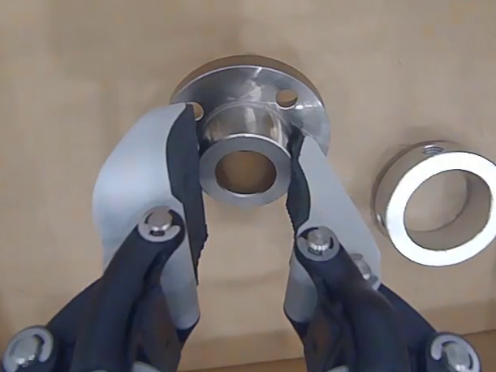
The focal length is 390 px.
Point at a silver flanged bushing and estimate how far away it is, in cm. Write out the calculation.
Position in the image: (251, 101)
Endpoints: (230, 57), (281, 196)
Apparent size = √((281 − 230)² + (196 − 57)²) = 148 px
Actual size ≈ 4.8 cm
Distance = focal length × actual size ÷ apparent size = 390 × 4.8 ÷ 148 = 12.6 cm
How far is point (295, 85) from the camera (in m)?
0.121
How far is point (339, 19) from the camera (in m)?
0.143
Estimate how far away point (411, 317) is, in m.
0.082
